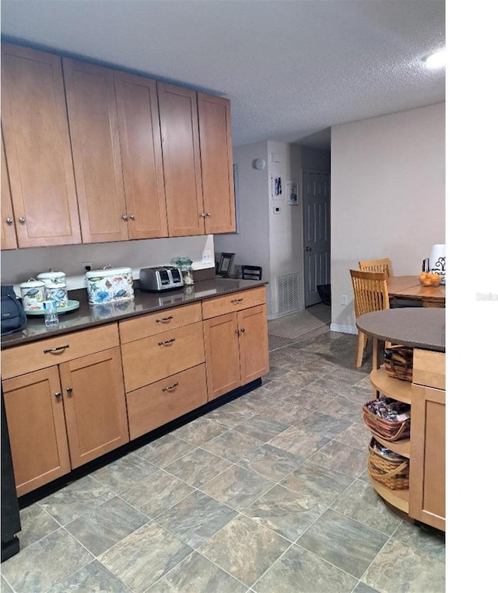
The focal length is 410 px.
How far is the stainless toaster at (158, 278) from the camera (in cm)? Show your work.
Endpoints: (139, 281), (182, 276)
Real size: about 32.1 cm
Size in pixels = sqrt((182 - 139)^2 + (281 - 276)^2) = 43 px
Depth = focal length * real size / size in pixels = 410 * 32.1 / 43 = 306.1 cm
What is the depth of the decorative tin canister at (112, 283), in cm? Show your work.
Endpoints: (86, 285), (133, 285)
Real size: about 31.2 cm
Size in pixels = 133 - 86 = 47 px
Depth = focal length * real size / size in pixels = 410 * 31.2 / 47 = 272.2 cm
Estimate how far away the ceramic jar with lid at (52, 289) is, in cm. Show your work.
Endpoints: (57, 271), (57, 308)
Real size: about 21.5 cm
Size in pixels = 308 - 271 = 37 px
Depth = focal length * real size / size in pixels = 410 * 21.5 / 37 = 238.2 cm
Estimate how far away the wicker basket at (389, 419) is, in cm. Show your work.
Endpoints: (363, 418), (410, 418)
Real size: about 20.3 cm
Size in pixels = 410 - 363 = 47 px
Depth = focal length * real size / size in pixels = 410 * 20.3 / 47 = 177.1 cm
